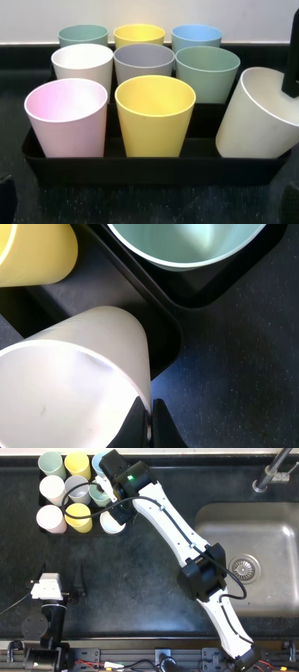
Point <36, 153> or the white cup at <268, 118>, farther from camera? point <36, 153>
Tell which is farther away: point <275, 42> or point <150, 213>. point <275, 42>
Please compare point <240, 44> and point <46, 107> and say which is nearer to the camera. point <46, 107>
